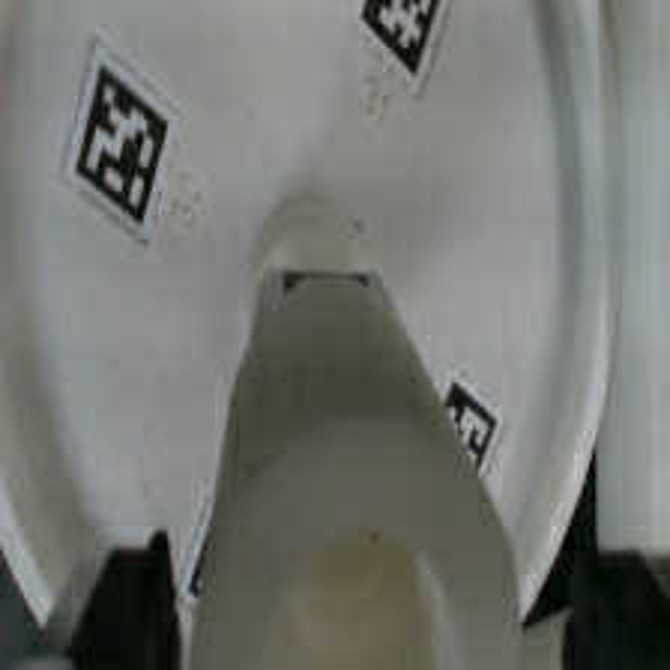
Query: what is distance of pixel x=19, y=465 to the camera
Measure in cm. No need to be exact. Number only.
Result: 14
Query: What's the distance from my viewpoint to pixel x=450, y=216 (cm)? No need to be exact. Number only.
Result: 16
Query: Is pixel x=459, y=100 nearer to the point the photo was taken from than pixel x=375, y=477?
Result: nope
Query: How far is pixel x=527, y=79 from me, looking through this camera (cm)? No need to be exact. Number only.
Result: 15
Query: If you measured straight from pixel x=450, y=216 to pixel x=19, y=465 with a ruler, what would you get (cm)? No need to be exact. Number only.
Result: 14
